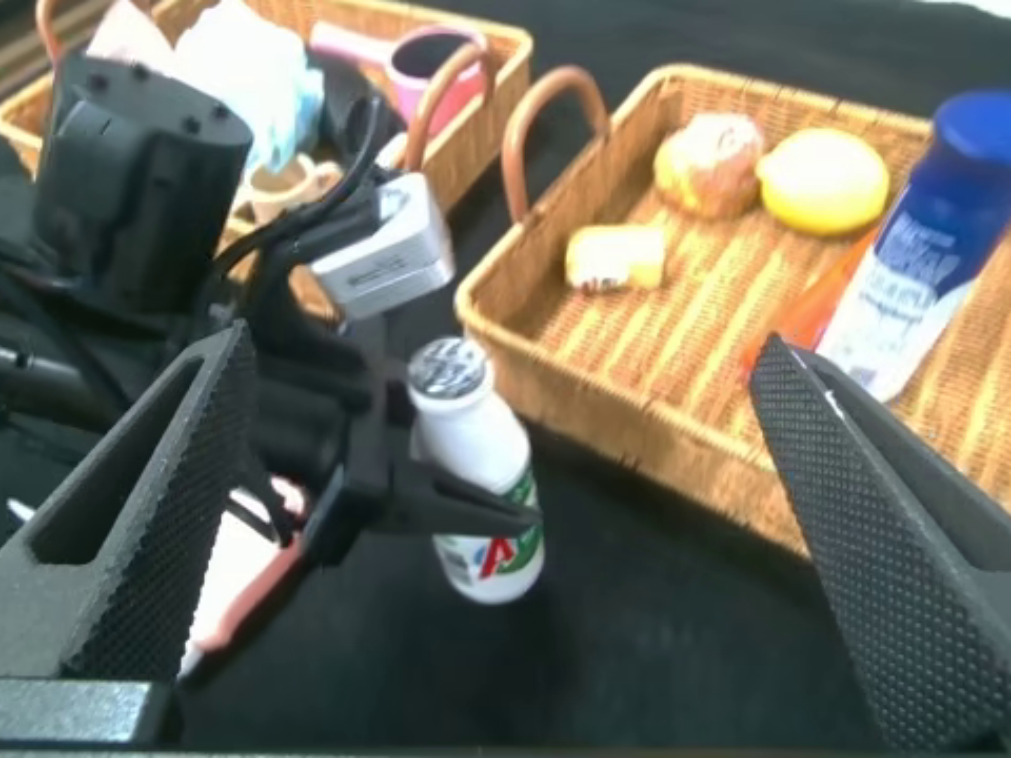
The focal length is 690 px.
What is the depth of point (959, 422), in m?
0.393
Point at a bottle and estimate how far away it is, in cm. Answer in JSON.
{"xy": [1007, 133], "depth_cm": 27.7}
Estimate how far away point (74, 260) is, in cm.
20.8
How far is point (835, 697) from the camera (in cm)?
32.0
